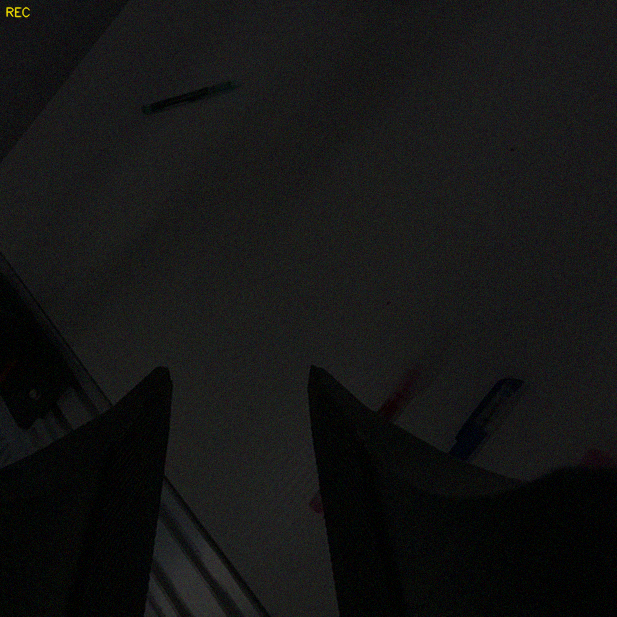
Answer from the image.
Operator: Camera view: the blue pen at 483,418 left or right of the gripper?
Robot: right
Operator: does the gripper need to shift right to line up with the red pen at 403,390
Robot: yes
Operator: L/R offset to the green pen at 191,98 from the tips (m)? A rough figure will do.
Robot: left by 0.05 m
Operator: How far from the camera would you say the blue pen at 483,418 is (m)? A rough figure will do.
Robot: 0.29 m
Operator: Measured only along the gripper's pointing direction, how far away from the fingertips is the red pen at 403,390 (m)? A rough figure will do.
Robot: 0.09 m
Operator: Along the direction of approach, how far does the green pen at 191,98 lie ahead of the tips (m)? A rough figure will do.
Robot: 0.42 m
